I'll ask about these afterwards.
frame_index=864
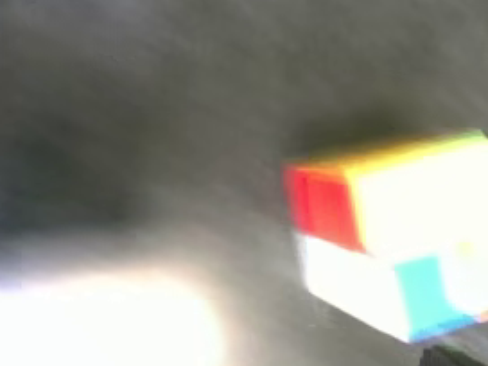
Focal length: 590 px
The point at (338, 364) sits 24.2 centimetres from the camera.
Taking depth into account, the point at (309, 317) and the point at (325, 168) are 6.1 centimetres apart.
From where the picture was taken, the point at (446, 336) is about 25.7 centimetres away.
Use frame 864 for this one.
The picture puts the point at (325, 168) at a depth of 21.5 centimetres.
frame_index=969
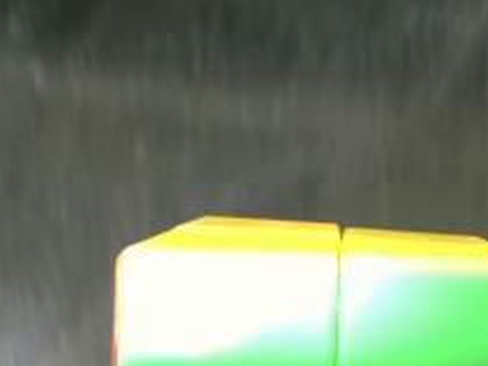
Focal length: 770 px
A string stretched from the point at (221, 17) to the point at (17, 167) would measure 7.5 centimetres.
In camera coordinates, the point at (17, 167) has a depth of 23.2 centimetres.
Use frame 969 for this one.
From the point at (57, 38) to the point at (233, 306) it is 17.2 centimetres.
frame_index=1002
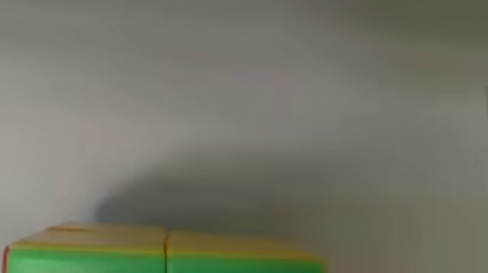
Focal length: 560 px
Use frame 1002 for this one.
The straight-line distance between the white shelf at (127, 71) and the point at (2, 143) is 4.7 centimetres.
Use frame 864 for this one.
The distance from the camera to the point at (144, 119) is 20.9 centimetres.
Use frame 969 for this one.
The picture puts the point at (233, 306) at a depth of 8.6 centimetres.
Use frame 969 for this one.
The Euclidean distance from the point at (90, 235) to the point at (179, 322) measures 14.7 centimetres.
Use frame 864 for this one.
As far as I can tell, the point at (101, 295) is 20.8 centimetres from the camera.
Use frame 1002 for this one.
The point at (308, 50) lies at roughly 19.9 centimetres from the camera.
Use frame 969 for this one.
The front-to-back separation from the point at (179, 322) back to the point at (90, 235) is 14.2 centimetres.
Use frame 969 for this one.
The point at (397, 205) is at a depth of 22.8 centimetres.
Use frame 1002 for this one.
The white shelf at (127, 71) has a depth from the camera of 18.4 centimetres.
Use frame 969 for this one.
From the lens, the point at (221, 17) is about 23.9 centimetres away.
